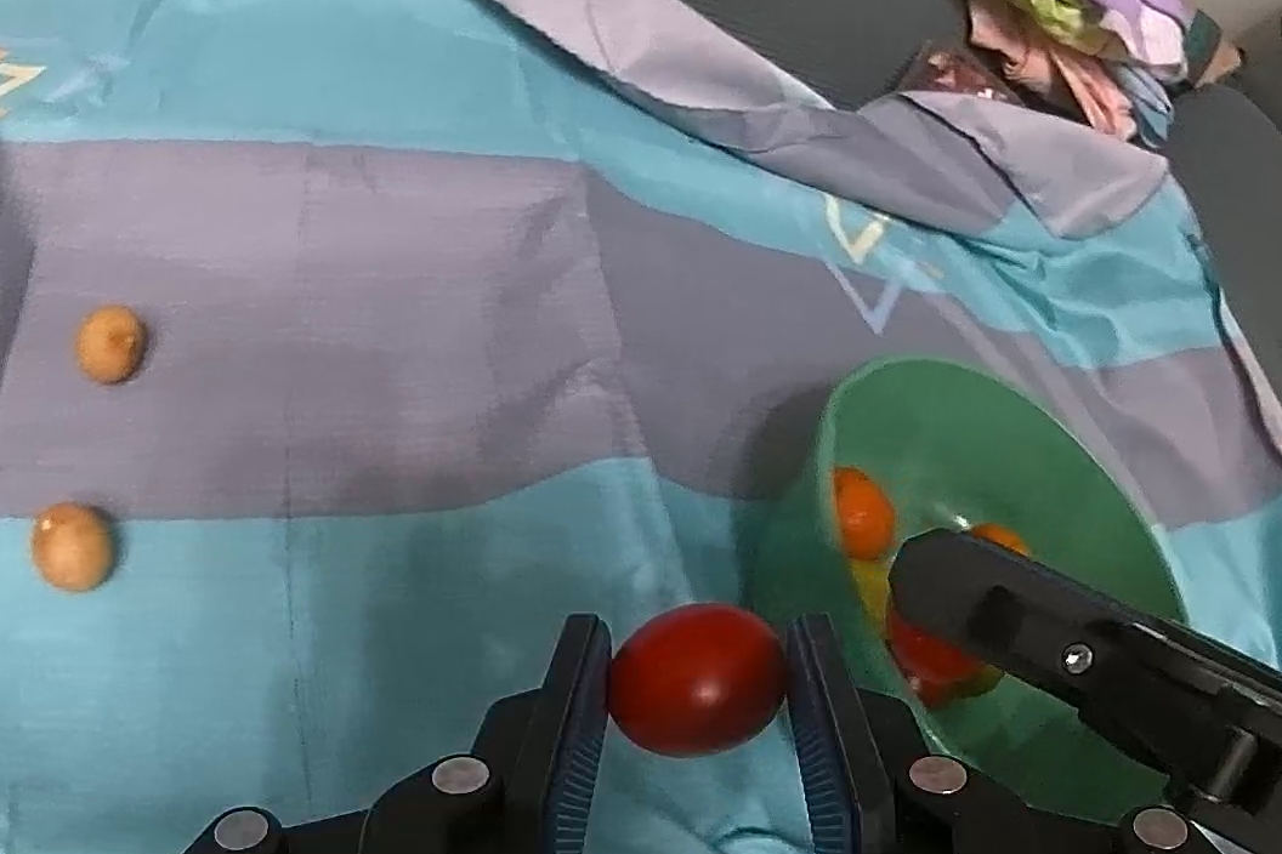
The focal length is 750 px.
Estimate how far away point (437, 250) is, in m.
0.289
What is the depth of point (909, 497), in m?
0.339
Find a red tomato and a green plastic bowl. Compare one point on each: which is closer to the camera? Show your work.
Red tomato: pixel (698, 681), depth ≈ 10.9 cm
Green plastic bowl: pixel (954, 445), depth ≈ 33.1 cm
Compare the depths: 10.9 < 33.1
Answer: red tomato
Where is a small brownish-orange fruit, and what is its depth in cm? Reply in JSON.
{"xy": [72, 544], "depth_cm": 15.5}
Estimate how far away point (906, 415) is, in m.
0.311
